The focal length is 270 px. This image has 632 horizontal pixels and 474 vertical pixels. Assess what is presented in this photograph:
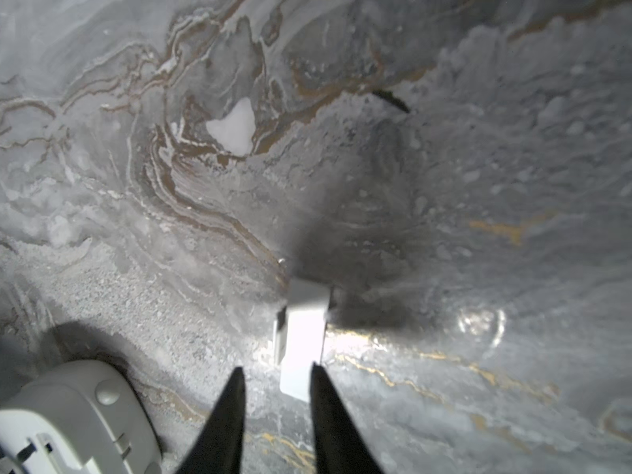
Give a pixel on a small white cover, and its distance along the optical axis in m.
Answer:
(302, 328), 0.116 m

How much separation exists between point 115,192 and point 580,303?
7.36 inches

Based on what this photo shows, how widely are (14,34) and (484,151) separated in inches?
8.40

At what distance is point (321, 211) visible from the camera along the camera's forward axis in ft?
0.33

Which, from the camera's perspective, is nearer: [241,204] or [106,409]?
[241,204]

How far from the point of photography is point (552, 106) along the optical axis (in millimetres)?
81

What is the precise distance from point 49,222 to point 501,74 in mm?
220

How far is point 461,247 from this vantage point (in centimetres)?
9.5

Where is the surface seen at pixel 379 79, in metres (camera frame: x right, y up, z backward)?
(0.019, 0.047, -0.086)

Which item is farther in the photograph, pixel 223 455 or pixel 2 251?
pixel 2 251

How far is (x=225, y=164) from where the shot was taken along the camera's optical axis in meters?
0.10

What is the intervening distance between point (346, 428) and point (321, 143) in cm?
8.0

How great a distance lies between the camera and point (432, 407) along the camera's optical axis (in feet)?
0.37

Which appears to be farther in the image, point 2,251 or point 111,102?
point 2,251

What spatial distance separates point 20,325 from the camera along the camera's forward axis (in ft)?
0.57

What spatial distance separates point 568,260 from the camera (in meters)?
0.09

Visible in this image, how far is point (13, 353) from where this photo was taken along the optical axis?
18.8cm

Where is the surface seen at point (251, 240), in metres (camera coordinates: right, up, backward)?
(-0.028, -0.001, -0.111)
